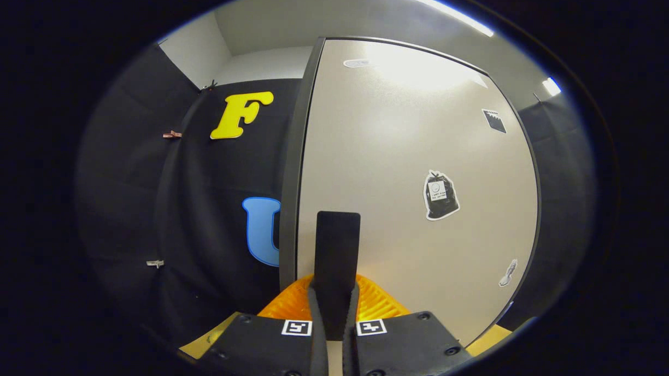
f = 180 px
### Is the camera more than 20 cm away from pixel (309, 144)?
No.

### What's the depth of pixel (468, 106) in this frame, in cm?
Around 16.1 cm.

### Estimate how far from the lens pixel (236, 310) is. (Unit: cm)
Maybe 45.8 cm.

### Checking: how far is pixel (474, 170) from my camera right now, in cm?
That's 14.5 cm.

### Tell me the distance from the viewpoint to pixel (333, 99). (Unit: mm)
Looks like 171 mm.

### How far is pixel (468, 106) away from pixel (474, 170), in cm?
It comes to 10.9 cm.

